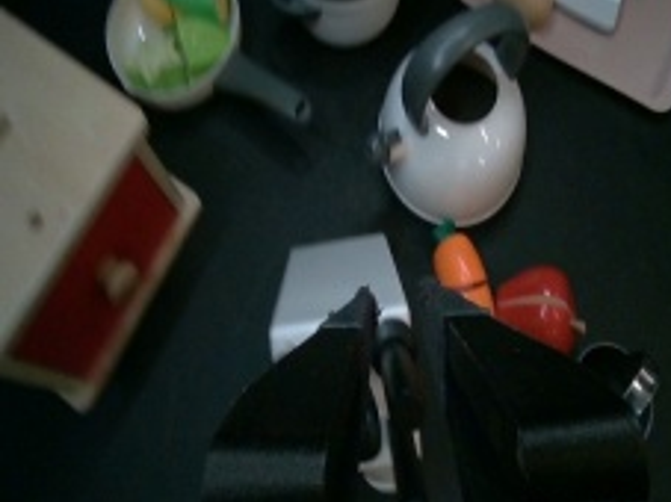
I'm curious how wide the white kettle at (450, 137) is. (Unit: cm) 11.4
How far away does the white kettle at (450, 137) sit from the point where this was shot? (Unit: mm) 350
